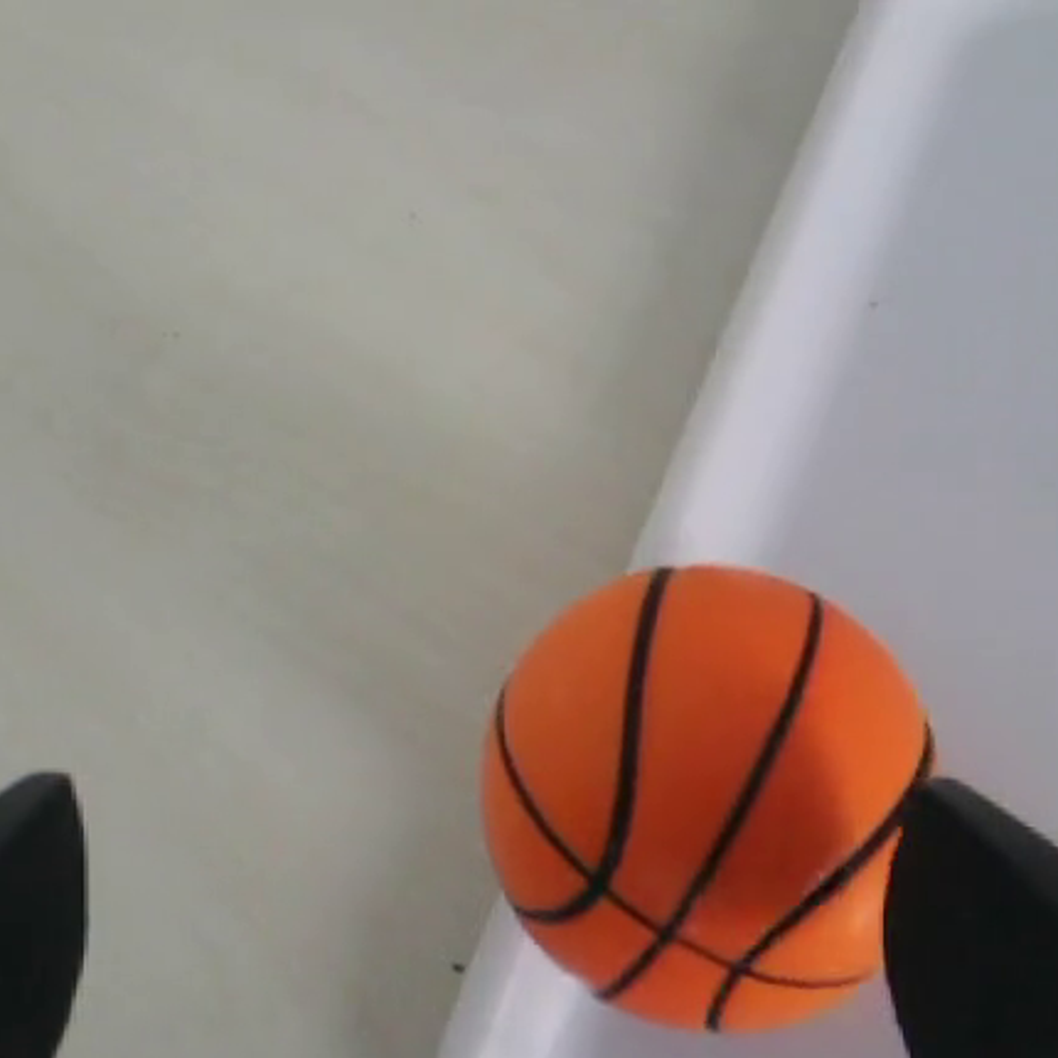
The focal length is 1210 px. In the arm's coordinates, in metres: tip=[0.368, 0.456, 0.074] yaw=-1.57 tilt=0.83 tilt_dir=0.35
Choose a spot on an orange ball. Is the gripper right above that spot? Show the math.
Orange ball: at (702, 788)
Going straight down, the gripper lands at: (553, 889)
Error right in the image ≈ 0.018 m
Error up in the image ≈ 0.009 m
Image right, in the arm's axes = (cos(yaw), sin(yaw)) = (cos(-1.57), sin(-1.57)) = (0.001, -1.000)
Image up, in the arm's axes = (-sin(yaw), cos(yaw)) = (1.000, 0.001)
Move = error right · image right + error up · image up = 0.018 · (0.001, -1.000) + 0.009 · (1.000, 0.001) = (0.009, -0.018) m
Target = tip + move = (0.368, 0.456) + (0.009, -0.018) = (0.377, 0.438) m
Distance to move = √(0.009² + (-0.018)²) = 0.02012 m
Lined up (within 0.02 m)? 0.02012 ≥ 0.02, so no
